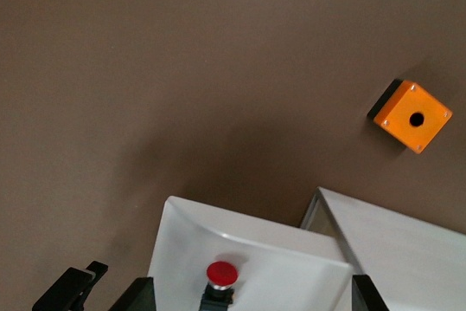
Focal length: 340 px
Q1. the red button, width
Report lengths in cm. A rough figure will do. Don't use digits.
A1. four centimetres

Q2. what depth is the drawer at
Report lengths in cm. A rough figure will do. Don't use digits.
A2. forty centimetres

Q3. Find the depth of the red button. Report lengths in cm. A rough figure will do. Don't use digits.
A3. forty centimetres

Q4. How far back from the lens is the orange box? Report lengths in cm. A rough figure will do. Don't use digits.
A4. forty-eight centimetres

